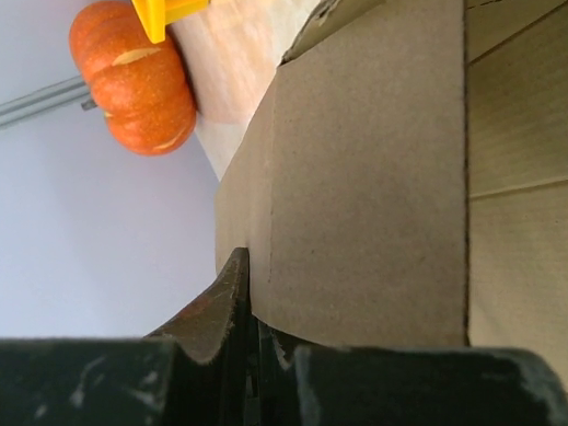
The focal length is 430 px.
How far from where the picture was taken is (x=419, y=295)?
0.080 meters

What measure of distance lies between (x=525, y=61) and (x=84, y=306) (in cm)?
75.4

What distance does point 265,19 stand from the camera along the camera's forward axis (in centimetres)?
29.6

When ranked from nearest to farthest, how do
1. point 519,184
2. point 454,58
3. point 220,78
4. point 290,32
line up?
point 454,58, point 519,184, point 290,32, point 220,78

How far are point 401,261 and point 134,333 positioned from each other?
2.417 feet

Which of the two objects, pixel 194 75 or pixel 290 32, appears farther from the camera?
pixel 194 75

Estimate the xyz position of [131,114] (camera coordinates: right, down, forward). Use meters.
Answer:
(-0.204, -0.132, 0.561)

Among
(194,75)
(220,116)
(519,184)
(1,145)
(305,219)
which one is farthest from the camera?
(1,145)

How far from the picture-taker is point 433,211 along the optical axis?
0.264ft

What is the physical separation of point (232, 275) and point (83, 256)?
0.715 meters

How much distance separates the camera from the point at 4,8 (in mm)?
541

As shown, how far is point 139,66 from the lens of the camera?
534 millimetres

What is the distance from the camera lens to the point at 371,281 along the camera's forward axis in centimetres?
8.7

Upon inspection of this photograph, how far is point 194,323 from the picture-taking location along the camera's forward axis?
0.083 meters

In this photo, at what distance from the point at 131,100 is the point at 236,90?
0.191 metres

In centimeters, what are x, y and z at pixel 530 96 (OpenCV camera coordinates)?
(8.0, -3.8, 14.0)

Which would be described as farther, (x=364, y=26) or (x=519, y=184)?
(x=519, y=184)

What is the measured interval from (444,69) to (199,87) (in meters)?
0.545

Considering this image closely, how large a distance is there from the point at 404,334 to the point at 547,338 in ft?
0.458

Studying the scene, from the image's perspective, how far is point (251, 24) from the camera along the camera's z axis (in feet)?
1.062

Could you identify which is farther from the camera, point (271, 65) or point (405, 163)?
point (271, 65)

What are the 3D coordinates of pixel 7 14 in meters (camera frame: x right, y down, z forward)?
(-0.376, -0.269, 0.551)

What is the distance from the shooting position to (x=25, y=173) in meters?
0.745
